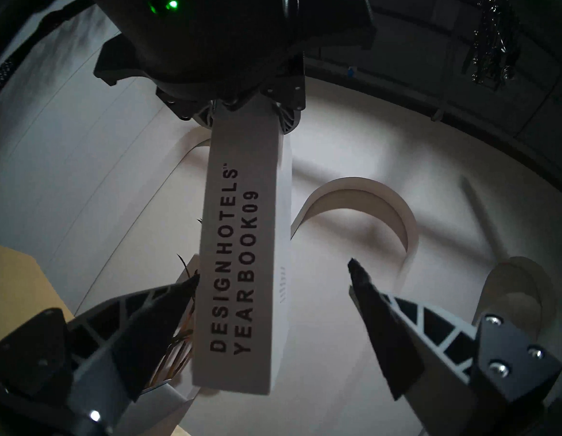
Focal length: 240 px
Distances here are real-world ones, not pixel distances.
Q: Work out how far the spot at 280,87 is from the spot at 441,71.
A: Measured in 3D, the distance from the spot at 280,87 to the spot at 441,71 is 4.08 meters.
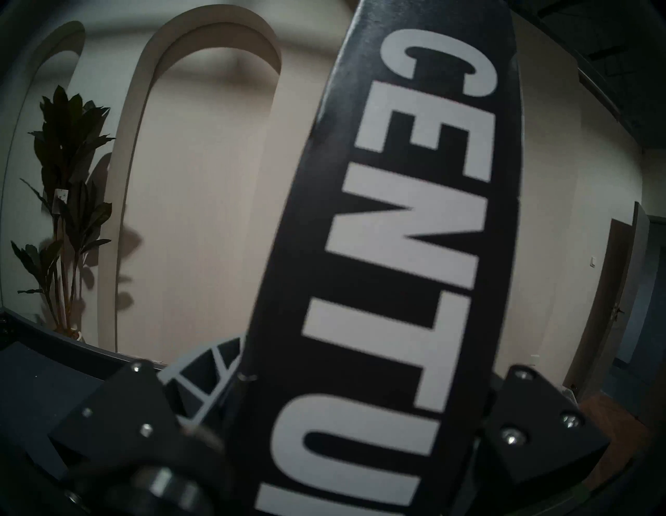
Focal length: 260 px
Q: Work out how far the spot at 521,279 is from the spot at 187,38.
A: Measured in 3D, the distance from the spot at 521,279 to the spot at 187,38 is 2.63 meters.
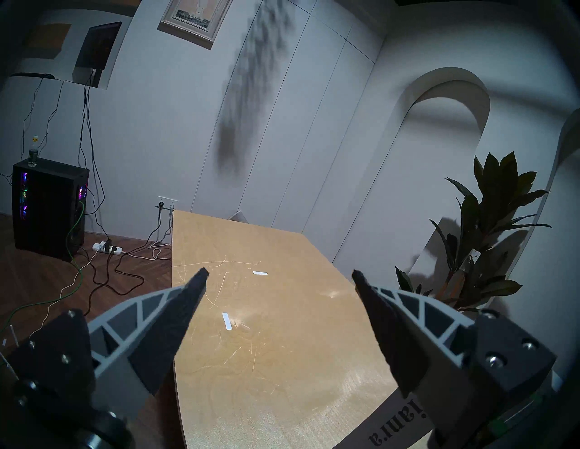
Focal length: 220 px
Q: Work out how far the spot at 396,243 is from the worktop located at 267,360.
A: Measured in 3D, the distance from the spot at 396,243 to the worktop located at 267,360 is 1.65 meters.
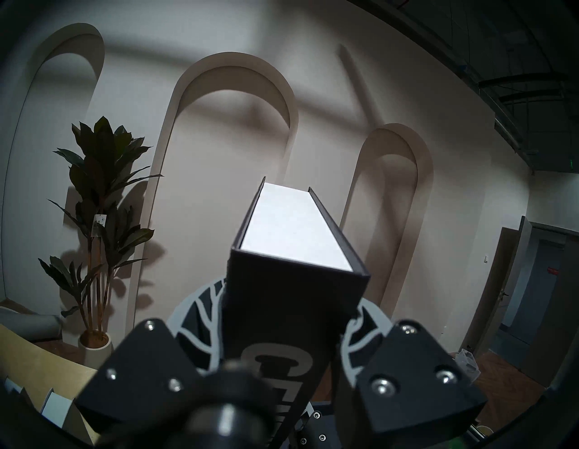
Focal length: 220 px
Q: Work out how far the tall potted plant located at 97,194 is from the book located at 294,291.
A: Measured in 3D, the distance from the tall potted plant located at 97,194 to the book located at 294,291 is 1.39 meters.
